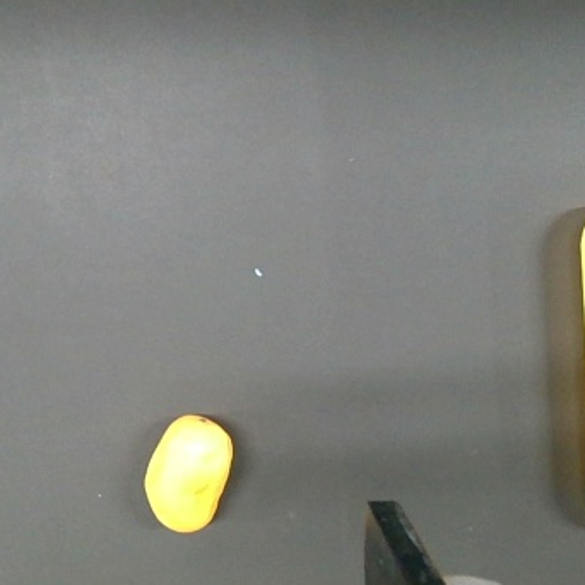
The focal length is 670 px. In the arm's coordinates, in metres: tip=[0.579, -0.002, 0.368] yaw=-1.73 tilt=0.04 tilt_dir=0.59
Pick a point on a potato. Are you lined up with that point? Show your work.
Potato: at (189, 474)
Where the gripper would land: (216, 347)
Offset right in the picture ≈ -0.020 m
Offset up in the picture ≈ -0.087 m
Picture right, in the arm's axes = (cos(yaw), sin(yaw)) = (cos(-1.73), sin(-1.73)) = (-0.159, -0.987)
Picture up, in the arm's axes = (-sin(yaw), cos(yaw)) = (0.987, -0.159)
Move = offset right × picture right + offset up × picture up = -0.020 × (-0.159, -0.987) + (-0.087) × (0.987, -0.159) = (-0.083, 0.034) m
Goal = tip + move = (0.579, -0.002) + (-0.083, 0.034) = (0.496, 0.032) m
Distance to move = √((-0.083)² + 0.034²) = 0.090 m
Lined up (within 0.02 m)? 0.090 ≥ 0.02, so no
